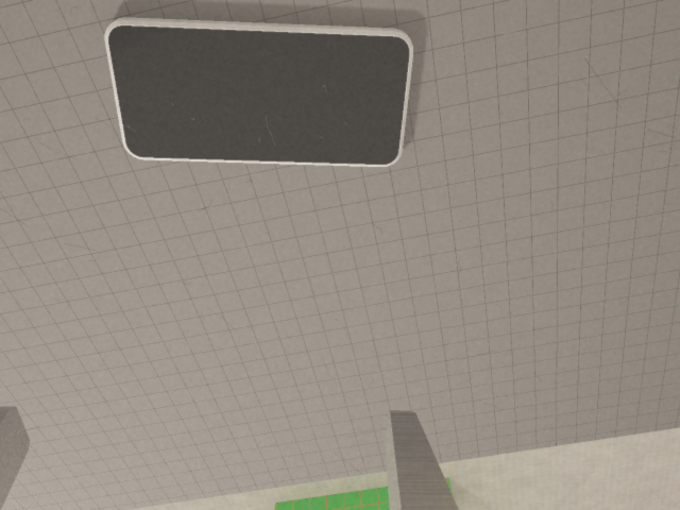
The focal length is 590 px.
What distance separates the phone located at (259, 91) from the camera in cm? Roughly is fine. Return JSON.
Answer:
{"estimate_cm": 28}
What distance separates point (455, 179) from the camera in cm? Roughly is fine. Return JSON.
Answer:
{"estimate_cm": 32}
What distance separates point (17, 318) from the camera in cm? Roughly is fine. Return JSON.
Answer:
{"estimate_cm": 37}
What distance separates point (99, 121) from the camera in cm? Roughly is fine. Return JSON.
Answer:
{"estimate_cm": 30}
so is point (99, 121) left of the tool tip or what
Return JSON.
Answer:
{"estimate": true}
